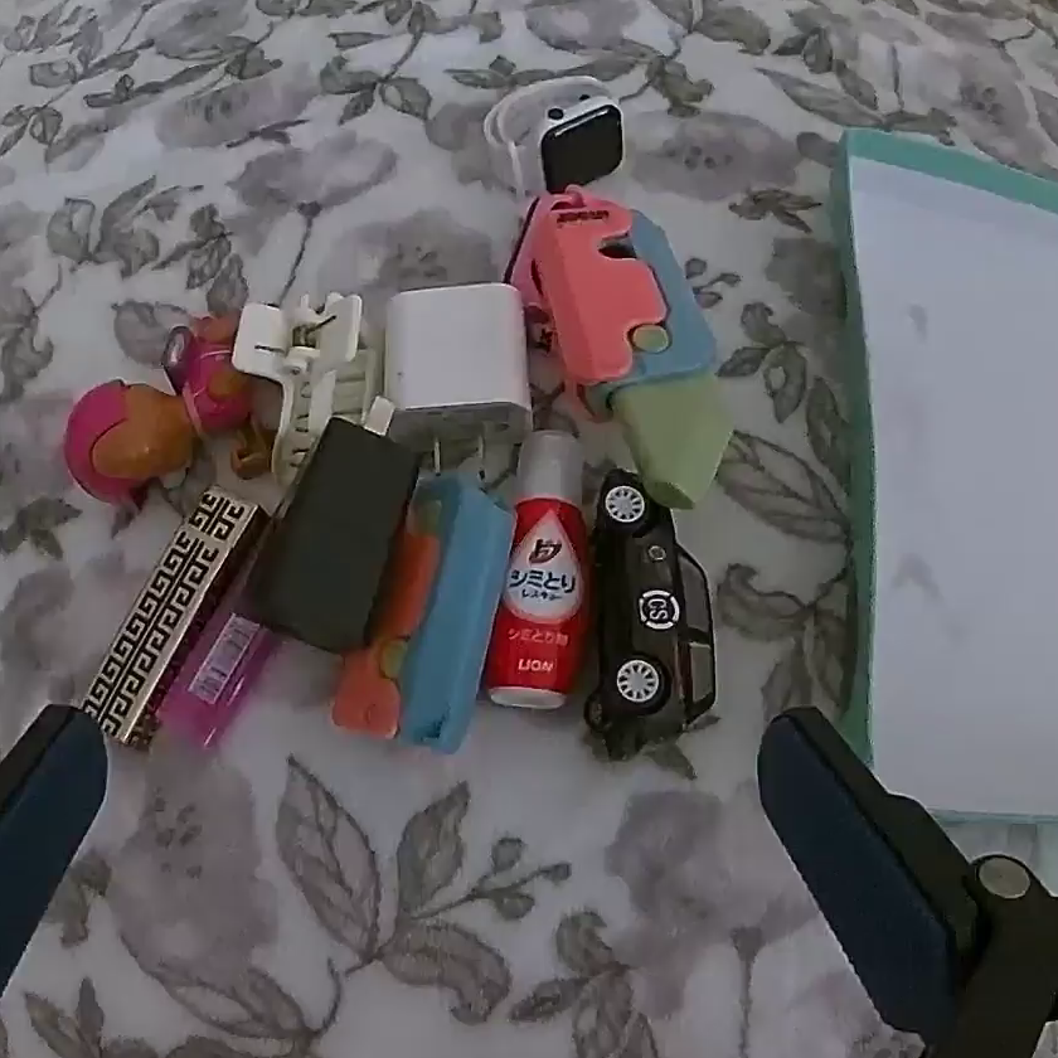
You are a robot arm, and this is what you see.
Query: Is pulling the watch to the right in the photo a way to move it away from the doll?
A. yes
B. no
Result: A. yes
Query: After a 180-degree roll of the camera about its lens axis, is the toy car pictured to the left or right of the charger?
A. left
B. right
Result: A. left
Query: If the doll had to be moved to sit on the centre marker, should it go right or left?
A. right
B. left
Result: A. right
Query: Printed on a clear overhead transparency and flipped over, which side of the toy car would the charger show up on, right or left?
A. left
B. right
Result: B. right
